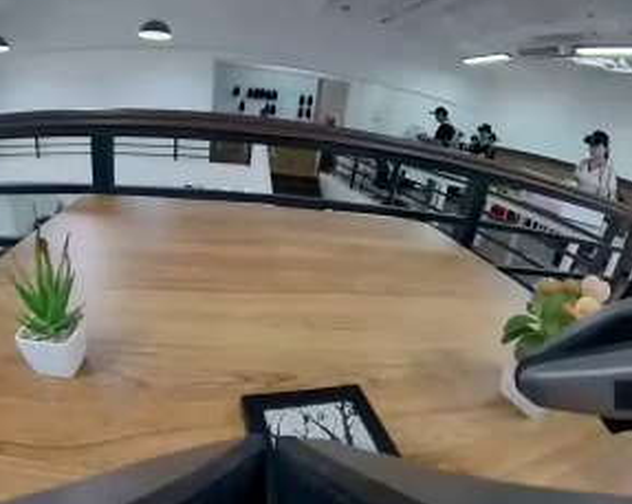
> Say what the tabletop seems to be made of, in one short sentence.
The tabletop seems to be made of wood.
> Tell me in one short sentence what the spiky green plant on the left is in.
The spiky green plant is in a small white pot.
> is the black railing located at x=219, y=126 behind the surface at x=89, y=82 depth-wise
no
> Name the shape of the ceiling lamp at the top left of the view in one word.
Dome
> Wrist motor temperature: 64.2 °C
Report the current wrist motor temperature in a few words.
64.2 °C
